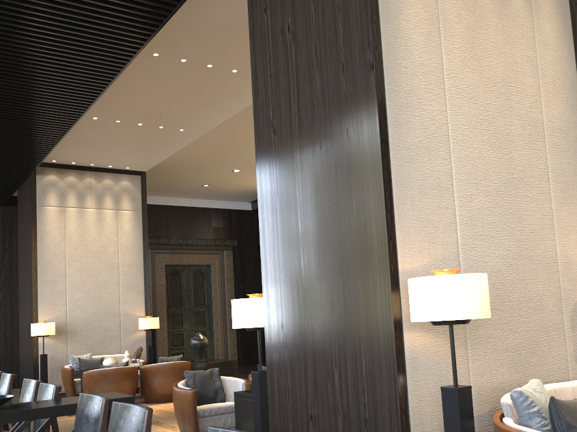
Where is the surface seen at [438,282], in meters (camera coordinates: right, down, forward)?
(0.68, 0.31, 2.74)

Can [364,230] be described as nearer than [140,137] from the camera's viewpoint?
Yes

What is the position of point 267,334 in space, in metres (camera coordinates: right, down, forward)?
(-0.14, 0.79, 4.02)

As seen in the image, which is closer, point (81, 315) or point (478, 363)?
point (478, 363)

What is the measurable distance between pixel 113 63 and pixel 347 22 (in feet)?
12.4

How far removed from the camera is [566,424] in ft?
9.45

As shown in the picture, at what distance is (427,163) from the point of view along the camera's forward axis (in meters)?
3.39

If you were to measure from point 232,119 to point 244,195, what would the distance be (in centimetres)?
598

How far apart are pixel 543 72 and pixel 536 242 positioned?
48.0 inches

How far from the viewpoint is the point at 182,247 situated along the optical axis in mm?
15387

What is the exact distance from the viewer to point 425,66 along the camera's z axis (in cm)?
352

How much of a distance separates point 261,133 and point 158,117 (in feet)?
16.9

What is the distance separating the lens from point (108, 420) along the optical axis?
3710mm

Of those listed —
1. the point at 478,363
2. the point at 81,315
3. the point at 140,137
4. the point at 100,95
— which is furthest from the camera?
the point at 81,315

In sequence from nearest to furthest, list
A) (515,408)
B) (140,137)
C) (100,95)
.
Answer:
(515,408) < (100,95) < (140,137)

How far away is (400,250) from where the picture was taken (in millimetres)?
3173

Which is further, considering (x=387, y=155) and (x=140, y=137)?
(x=140, y=137)

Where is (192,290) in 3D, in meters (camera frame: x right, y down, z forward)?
(-2.46, 1.92, 15.52)

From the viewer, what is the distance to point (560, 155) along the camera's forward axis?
164 inches

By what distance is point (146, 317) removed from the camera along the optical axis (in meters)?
11.2

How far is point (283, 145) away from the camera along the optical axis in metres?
3.96

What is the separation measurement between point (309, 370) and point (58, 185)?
8.70 m

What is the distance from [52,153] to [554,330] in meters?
8.97
